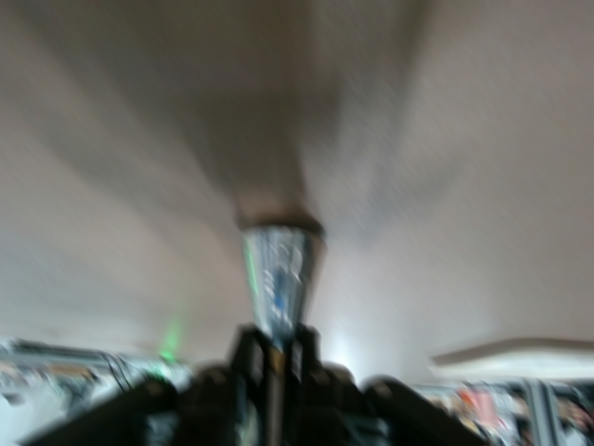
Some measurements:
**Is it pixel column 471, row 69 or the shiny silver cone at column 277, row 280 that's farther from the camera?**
The farther one is the shiny silver cone at column 277, row 280.

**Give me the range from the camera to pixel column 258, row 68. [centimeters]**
The camera is 8.4 cm from pixel column 258, row 68.

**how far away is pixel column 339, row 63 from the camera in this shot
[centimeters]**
It's roughly 8.1 cm from the lens.

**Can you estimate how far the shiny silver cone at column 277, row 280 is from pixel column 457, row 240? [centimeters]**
That's roughly 8.3 cm.

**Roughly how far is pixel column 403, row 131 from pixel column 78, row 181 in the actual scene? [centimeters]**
roughly 12.0 cm

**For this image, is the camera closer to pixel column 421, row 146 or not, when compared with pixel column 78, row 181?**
Yep.

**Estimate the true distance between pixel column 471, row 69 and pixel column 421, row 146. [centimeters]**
About 2.8 cm apart.

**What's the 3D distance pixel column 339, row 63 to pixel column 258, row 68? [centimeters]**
Roughly 1.9 cm in a straight line.

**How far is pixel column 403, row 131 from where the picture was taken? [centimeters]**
Approximately 9.9 cm.

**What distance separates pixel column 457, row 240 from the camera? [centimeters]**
I'd estimate 16.1 cm.

